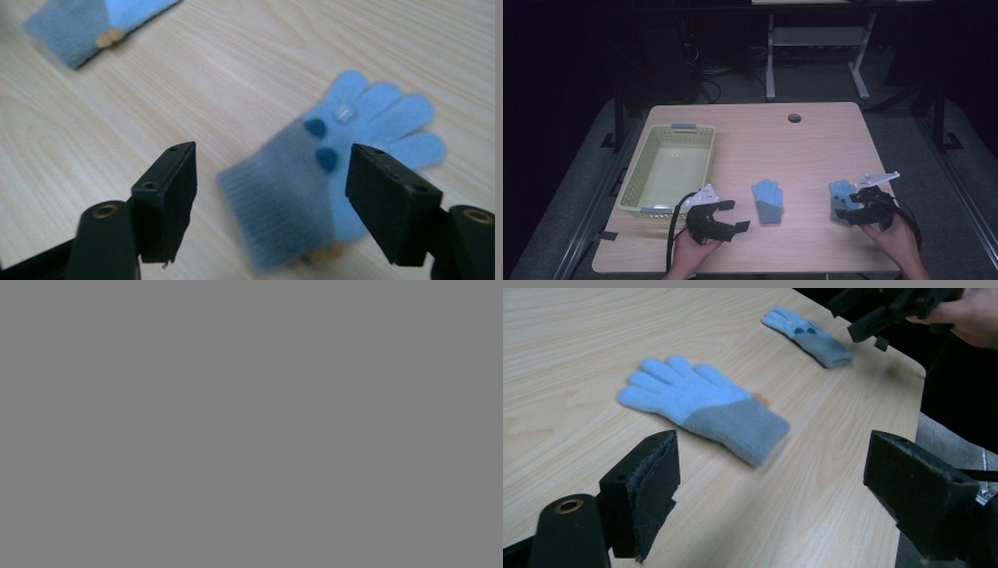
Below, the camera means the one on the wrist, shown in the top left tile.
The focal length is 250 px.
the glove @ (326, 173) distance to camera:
13.4 cm
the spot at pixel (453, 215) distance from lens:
6.1 cm
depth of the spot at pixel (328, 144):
14.0 cm
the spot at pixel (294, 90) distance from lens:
16.8 cm
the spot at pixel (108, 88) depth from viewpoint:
18.0 cm
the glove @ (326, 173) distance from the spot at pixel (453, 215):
7.4 cm
